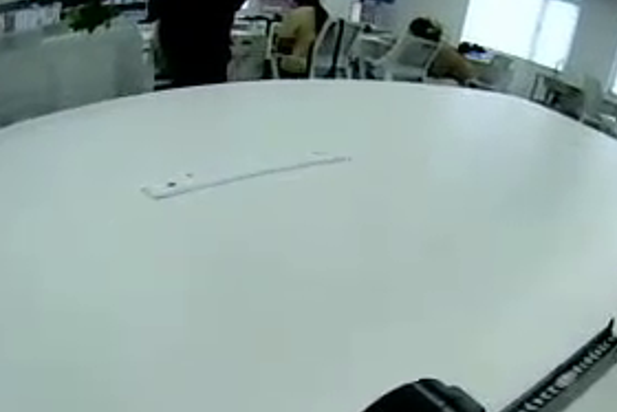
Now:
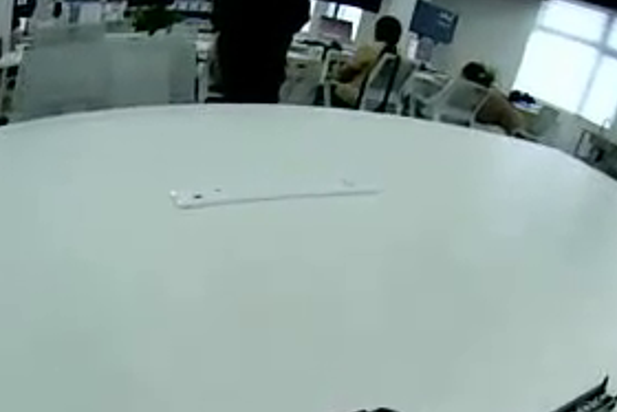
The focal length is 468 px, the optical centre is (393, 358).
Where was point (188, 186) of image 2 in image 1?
[159, 175]
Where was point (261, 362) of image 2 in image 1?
[270, 346]
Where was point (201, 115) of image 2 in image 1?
[155, 103]
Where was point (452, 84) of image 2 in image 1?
[401, 43]
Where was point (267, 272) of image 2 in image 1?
[257, 252]
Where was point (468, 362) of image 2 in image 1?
[474, 319]
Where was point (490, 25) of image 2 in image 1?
out of view
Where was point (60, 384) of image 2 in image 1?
[65, 402]
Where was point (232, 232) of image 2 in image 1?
[212, 216]
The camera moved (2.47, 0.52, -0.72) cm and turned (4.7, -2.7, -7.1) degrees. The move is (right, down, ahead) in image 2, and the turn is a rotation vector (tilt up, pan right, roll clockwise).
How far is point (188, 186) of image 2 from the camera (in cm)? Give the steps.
Match in image 1: (159, 175)
Lens distortion: too large to triangulate
Estimated depth ~ 52.8 cm
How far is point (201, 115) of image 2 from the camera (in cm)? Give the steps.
Match in image 1: (155, 103)
Lens distortion: too large to triangulate
Estimated depth ~ 81.6 cm
